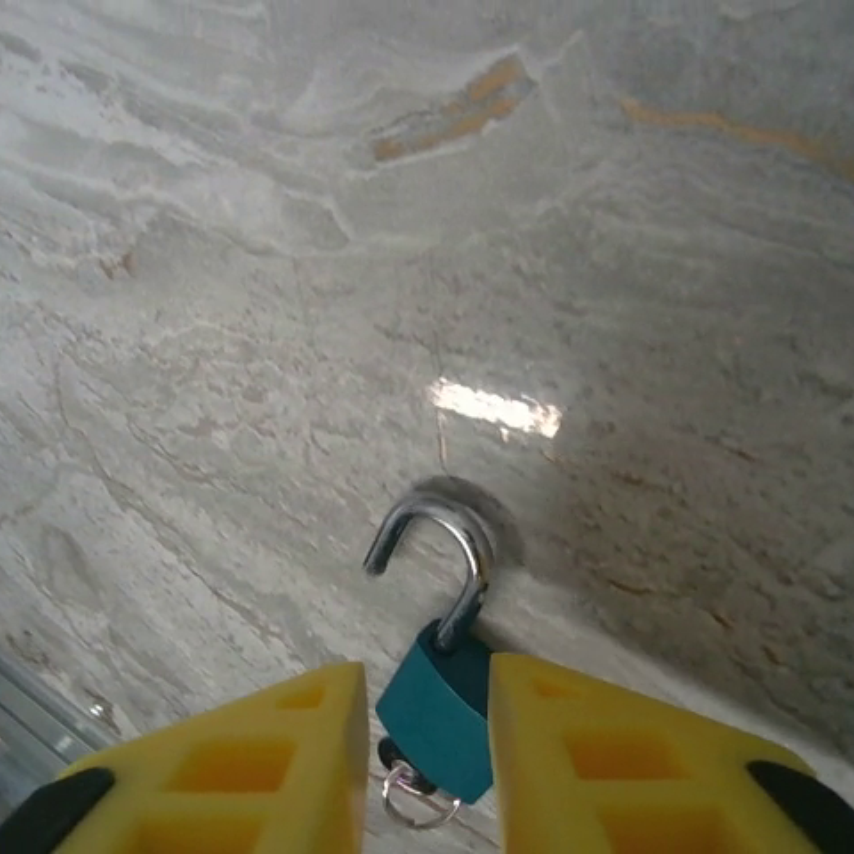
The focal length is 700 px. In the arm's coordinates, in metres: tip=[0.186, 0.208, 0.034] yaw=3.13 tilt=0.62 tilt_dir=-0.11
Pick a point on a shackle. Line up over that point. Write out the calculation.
Shackle: at (445, 534)
Going straight down, the gripper lands at: (506, 608)
Offset right in the image: about -0.011 m
Offset up in the image: about 0.010 m
Image right, in the arm's axes = (cos(yaw), sin(yaw)) = (cos(3.13), sin(3.13)) = (-1.000, 0.012)
Image up, in the arm's axes = (-sin(yaw), cos(yaw)) = (-0.012, -1.000)
Move = offset right * image right + offset up * image up = -0.011 * (-1.000, 0.012) + 0.010 * (-0.012, -1.000) = (0.011, -0.010) m
Target = tip + move = (0.186, 0.208) + (0.011, -0.010) = (0.197, 0.198) m
Length of the move = sqrt(0.011^2 + (-0.010)^2) = 0.015 m
Lined up before moving (within 0.02 m)? 0.015 < 0.02, so yes
